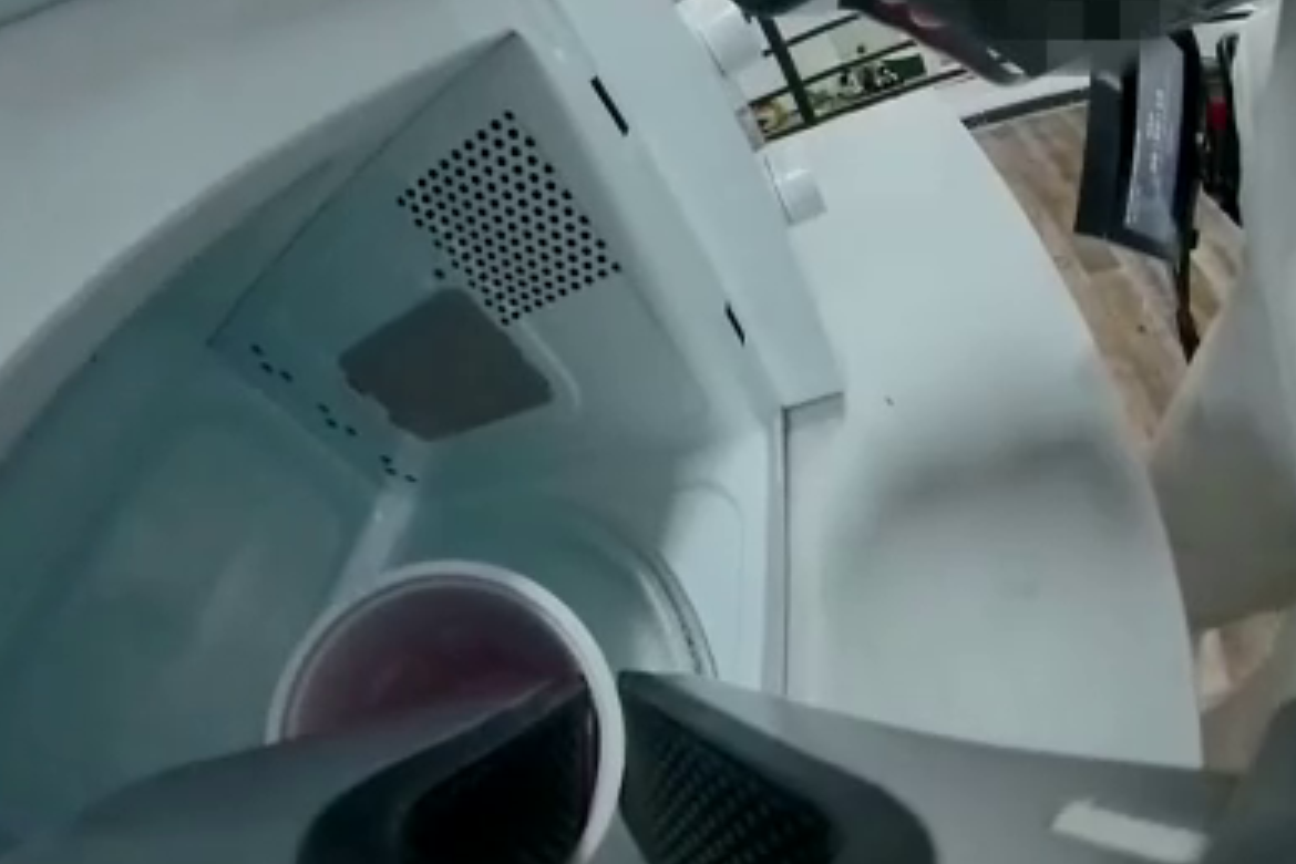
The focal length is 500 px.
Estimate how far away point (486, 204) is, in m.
0.161
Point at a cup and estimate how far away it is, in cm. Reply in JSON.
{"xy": [423, 666], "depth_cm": 11.9}
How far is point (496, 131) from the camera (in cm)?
14.0
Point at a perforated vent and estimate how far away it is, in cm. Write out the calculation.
Pixel: (510, 207)
Edges: (449, 150), (564, 296)
Apparent size = √((564 − 449)² + (296 − 150)²) = 186 px
Actual size ≈ 6.5 cm
Depth = focal length × actual size ÷ apparent size = 500 × 6.5 ÷ 186 = 17.5 cm
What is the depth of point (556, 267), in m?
0.175
